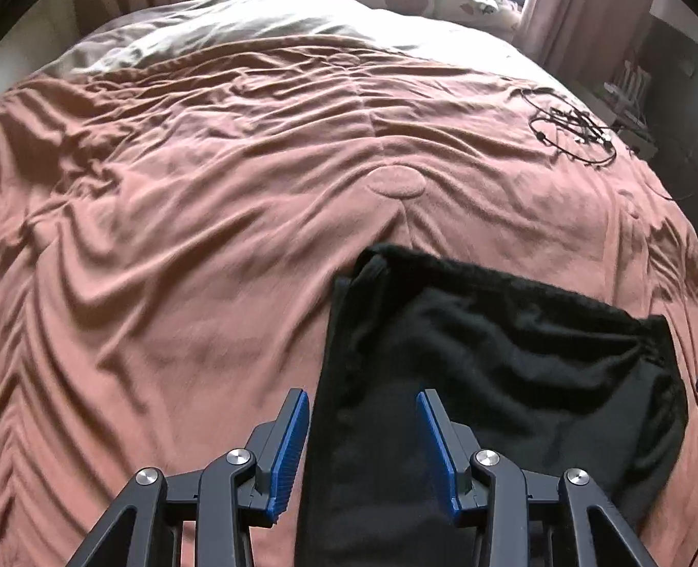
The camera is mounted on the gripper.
the bed located at (177, 214) vs the black pants located at (486, 369), which is further away -> the bed
How far is the surface at (524, 349) from me, looking through this camera? -> about 20.7 centimeters
Distance from camera: which is greater, the surface at (478, 235) or the surface at (449, 393)? -> the surface at (478, 235)
